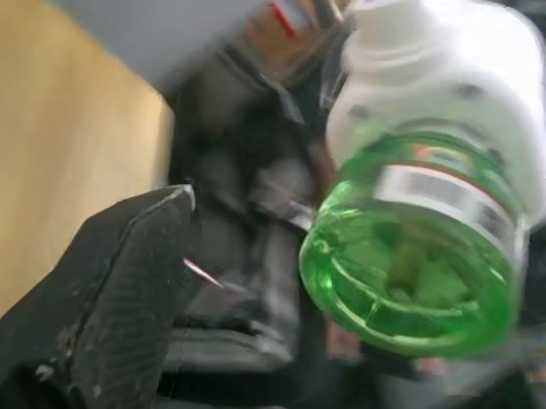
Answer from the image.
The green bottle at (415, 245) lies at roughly 3.9 inches from the camera.
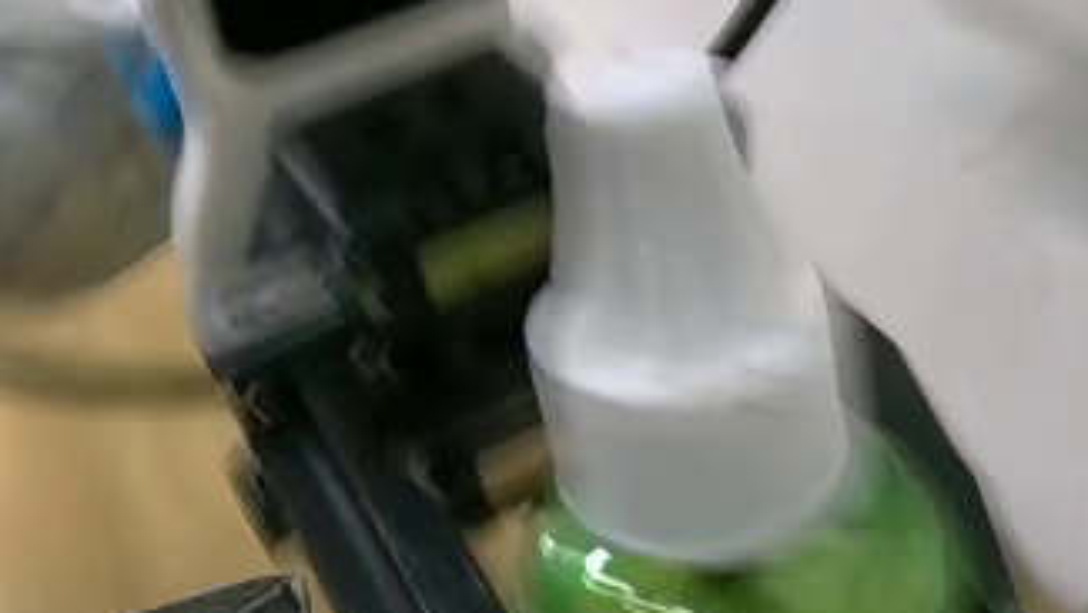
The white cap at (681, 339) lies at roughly 4.7 inches from the camera.
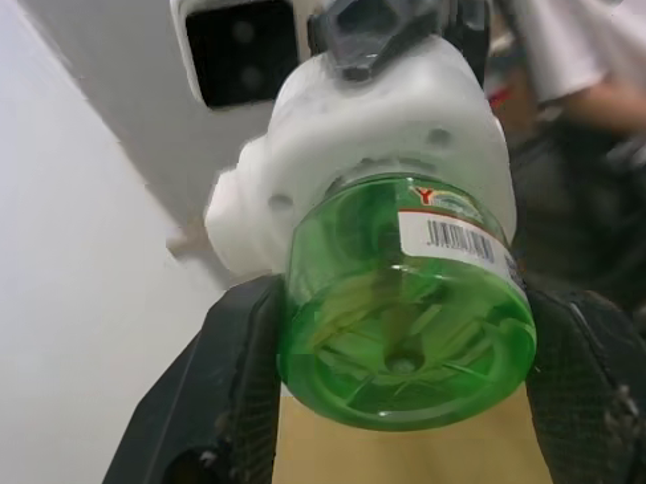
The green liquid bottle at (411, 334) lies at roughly 3.2 inches from the camera.
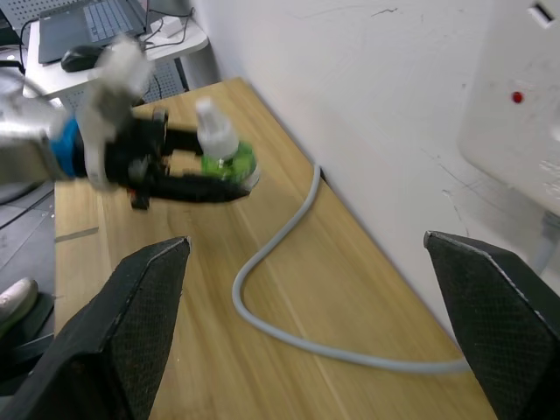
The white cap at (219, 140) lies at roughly 12.0 inches from the camera.
